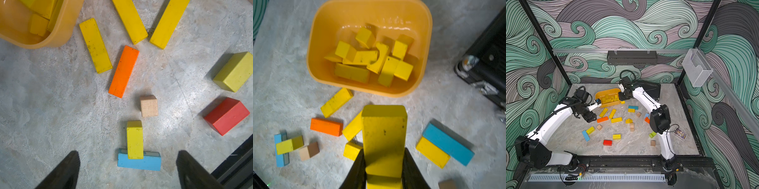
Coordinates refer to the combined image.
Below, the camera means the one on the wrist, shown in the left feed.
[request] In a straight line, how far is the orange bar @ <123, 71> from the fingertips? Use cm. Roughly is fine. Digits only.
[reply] 15
